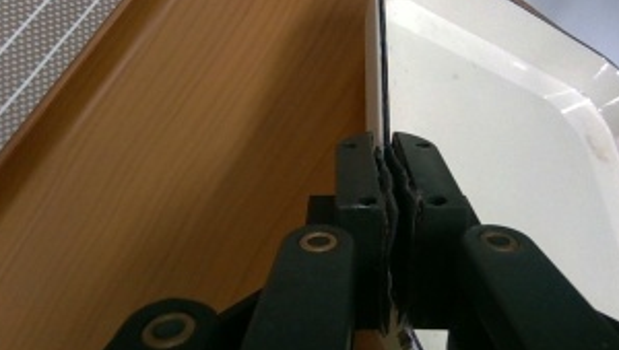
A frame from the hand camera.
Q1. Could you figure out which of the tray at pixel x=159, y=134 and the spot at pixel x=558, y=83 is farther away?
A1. The spot at pixel x=558, y=83.

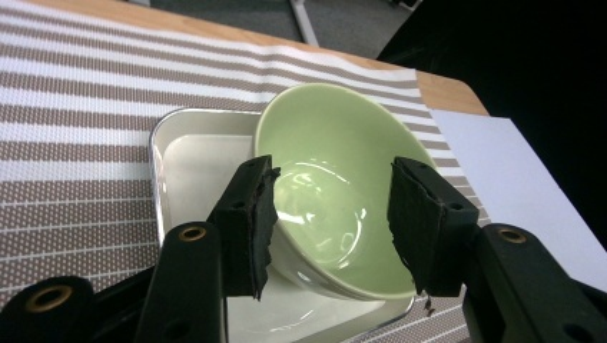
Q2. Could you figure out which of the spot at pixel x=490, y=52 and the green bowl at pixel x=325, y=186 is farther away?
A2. The spot at pixel x=490, y=52.

